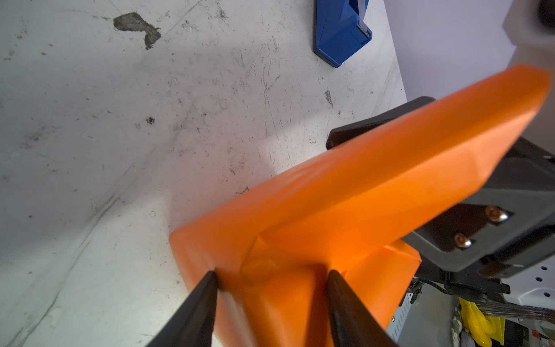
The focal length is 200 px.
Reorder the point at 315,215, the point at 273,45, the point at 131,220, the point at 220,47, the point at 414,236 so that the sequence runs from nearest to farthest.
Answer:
the point at 315,215, the point at 414,236, the point at 131,220, the point at 220,47, the point at 273,45

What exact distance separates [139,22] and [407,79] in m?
0.628

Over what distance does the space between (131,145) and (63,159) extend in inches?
1.54

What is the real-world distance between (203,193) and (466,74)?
658 millimetres

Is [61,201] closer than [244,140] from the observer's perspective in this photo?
Yes

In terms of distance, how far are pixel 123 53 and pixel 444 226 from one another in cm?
25.3

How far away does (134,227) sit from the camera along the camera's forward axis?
15.1cm

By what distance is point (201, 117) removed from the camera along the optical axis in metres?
0.189

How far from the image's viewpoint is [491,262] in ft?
0.394

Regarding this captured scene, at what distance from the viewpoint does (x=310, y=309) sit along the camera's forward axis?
0.087 meters

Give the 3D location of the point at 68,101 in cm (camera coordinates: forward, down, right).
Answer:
(13.2, -4.7, -14.5)

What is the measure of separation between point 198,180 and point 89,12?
14.2 cm

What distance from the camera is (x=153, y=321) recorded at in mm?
155

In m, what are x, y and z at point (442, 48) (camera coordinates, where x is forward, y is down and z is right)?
(0.491, -0.288, 0.407)

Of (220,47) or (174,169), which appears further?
(220,47)

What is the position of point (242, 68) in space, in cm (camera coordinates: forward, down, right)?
(22.1, -11.1, -4.0)

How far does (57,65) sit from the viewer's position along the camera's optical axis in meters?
0.129

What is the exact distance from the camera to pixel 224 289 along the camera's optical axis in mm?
91

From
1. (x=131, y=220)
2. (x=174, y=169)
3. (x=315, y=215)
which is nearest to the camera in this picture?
(x=315, y=215)

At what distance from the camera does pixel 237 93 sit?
8.46 inches

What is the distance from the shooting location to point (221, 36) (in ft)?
0.680

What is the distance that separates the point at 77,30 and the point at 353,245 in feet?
0.735

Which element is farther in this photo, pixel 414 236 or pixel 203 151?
pixel 203 151
